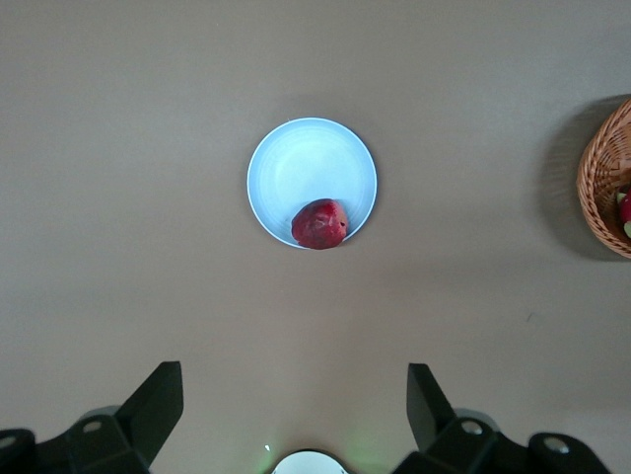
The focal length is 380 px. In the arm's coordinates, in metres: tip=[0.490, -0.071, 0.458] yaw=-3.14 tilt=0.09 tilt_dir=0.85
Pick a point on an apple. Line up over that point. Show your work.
Apple: at (319, 224)
Spot straight below the gripper: (328, 240)
Offset right in the image ~ -0.011 m
Offset up in the image ~ 0.024 m
Image right, in the arm's axes = (cos(yaw), sin(yaw)) = (cos(-3.14), sin(-3.14)) = (-1.000, -0.002)
Image up, in the arm's axes = (-sin(yaw), cos(yaw)) = (0.002, -1.000)
Move = offset right * image right + offset up * image up = -0.011 * (-1.000, -0.002) + 0.024 * (0.002, -1.000) = (0.011, -0.024) m
Goal = tip + move = (0.490, -0.071) + (0.011, -0.024) = (0.501, -0.095) m
Length of the move = sqrt(0.011**2 + (-0.024)**2) = 0.026 m
Already lined up (within 0.02 m)? 0.026 >= 0.02, so no
